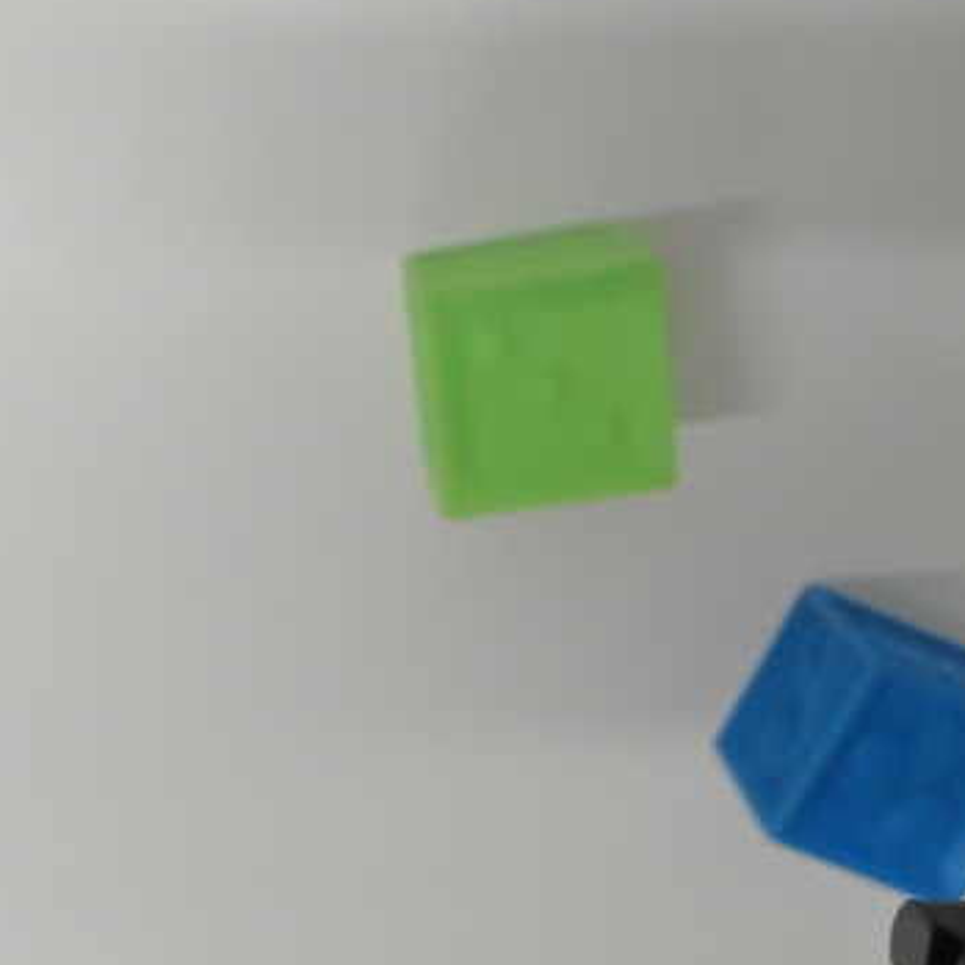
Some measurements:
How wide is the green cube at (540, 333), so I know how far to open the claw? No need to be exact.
0.06 metres

